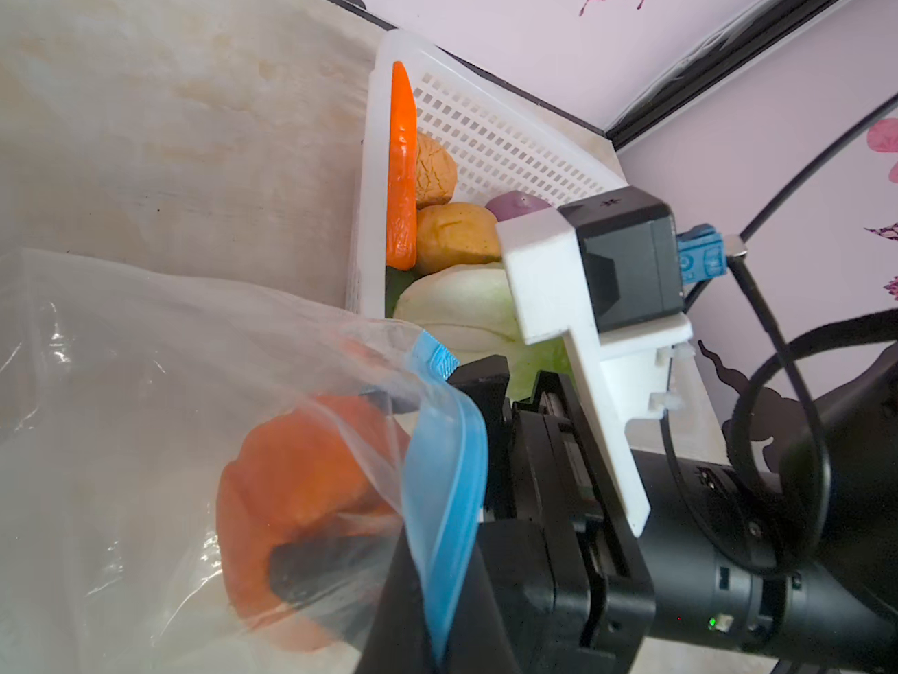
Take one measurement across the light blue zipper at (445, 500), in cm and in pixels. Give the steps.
Physical span ≈ 1.4 cm
Edges: (401, 497), (483, 503)
Span in pixels = √((483 - 401)² + (503 - 497)²) = 82 px
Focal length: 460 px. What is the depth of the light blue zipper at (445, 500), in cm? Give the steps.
Depth = focal length · physical span / span in pixels = 460 · 1.4 / 82 = 7.9 cm
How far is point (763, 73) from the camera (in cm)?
70.7
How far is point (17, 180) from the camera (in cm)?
24.9
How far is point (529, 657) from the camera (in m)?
0.114
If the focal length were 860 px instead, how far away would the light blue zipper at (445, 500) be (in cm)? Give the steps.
Depth = focal length · physical span / span in pixels = 860 · 1.4 / 82 = 14.7 cm
